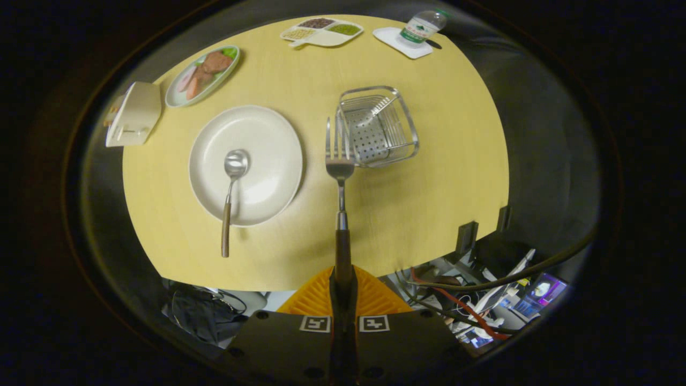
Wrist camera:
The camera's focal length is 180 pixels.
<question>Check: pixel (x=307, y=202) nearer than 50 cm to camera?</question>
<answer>yes</answer>
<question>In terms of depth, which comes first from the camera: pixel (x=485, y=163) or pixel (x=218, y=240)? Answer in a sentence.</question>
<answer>Of pixel (x=218, y=240) and pixel (x=485, y=163), the one nearer the lens is pixel (x=218, y=240).</answer>
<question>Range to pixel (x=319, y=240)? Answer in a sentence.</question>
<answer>The estimated depth of pixel (x=319, y=240) from the camera is 29.3 cm.</answer>
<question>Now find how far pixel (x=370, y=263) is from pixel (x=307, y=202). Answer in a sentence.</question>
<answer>Measured in 3D, the distance from pixel (x=307, y=202) to pixel (x=370, y=263) is 17.8 cm.</answer>
